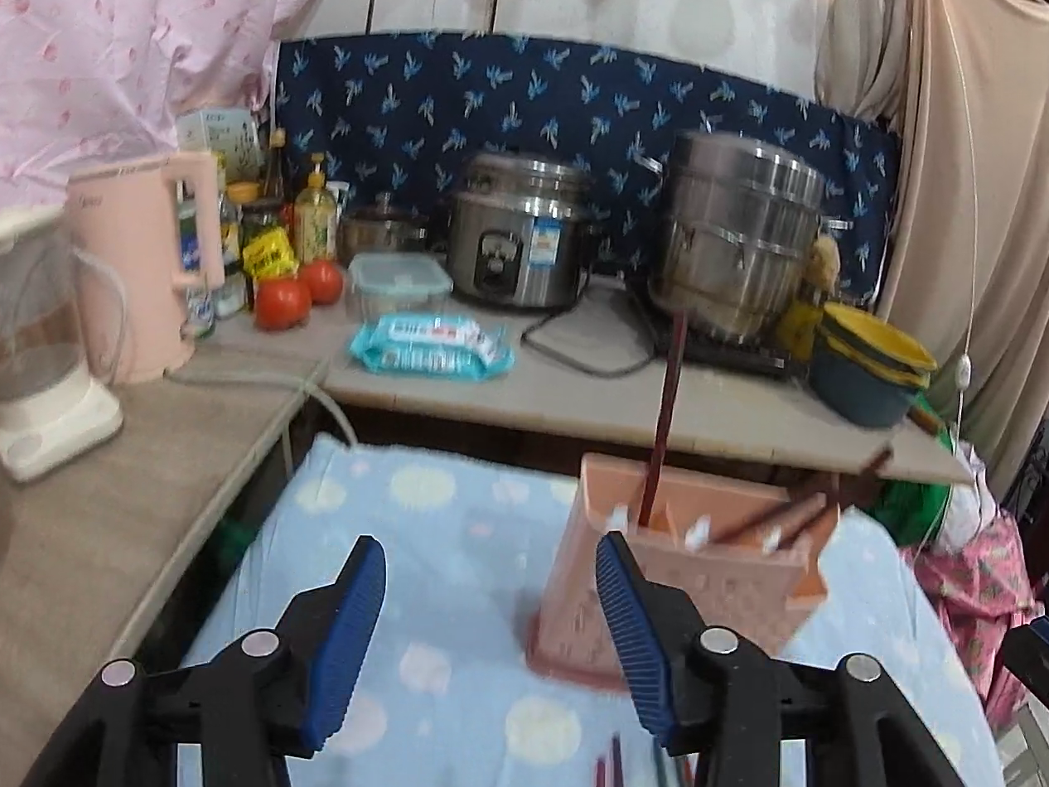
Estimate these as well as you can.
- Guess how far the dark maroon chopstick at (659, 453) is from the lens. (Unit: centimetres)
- 28.7 centimetres.
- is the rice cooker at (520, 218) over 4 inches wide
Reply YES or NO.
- YES.
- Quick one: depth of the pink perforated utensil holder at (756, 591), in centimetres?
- 25.0 centimetres.
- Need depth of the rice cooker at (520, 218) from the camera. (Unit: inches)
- 29.7 inches.
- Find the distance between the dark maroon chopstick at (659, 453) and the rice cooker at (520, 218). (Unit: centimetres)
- 57.1 centimetres.
